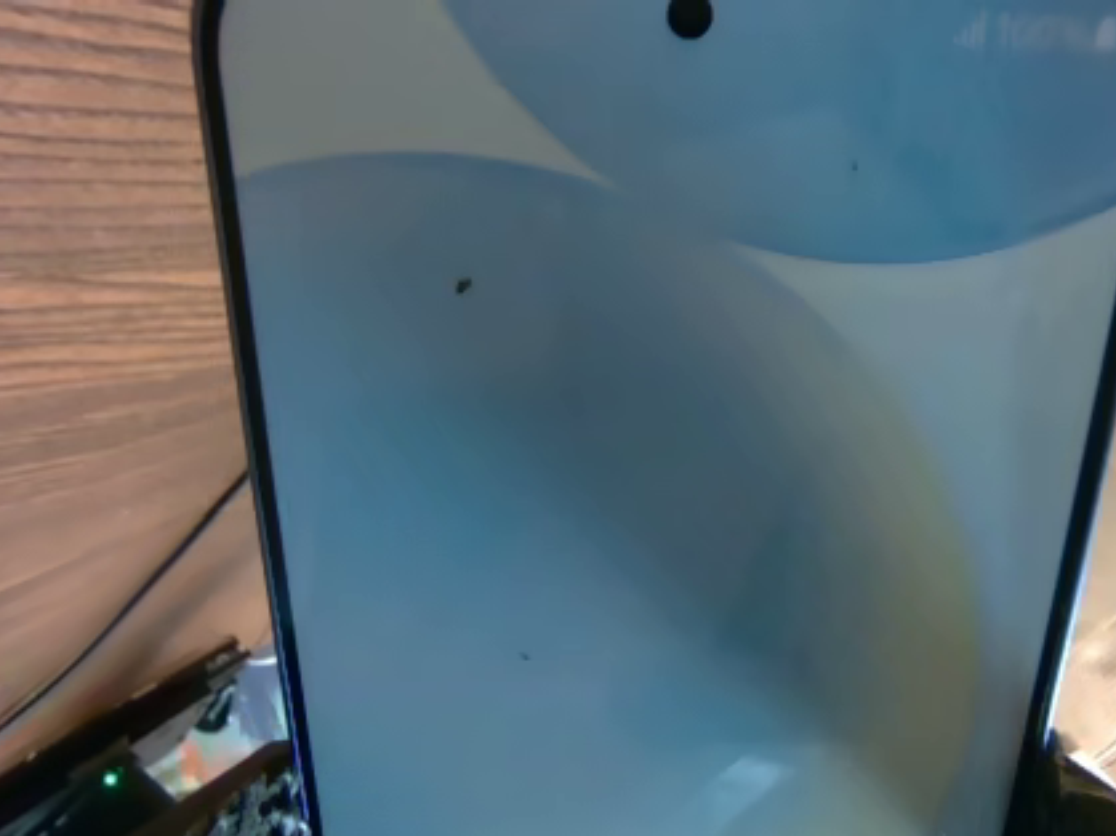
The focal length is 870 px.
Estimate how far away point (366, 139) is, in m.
0.07
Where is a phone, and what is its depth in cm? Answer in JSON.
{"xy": [677, 480], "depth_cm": 7.7}
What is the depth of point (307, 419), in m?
0.07
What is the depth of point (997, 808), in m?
0.09
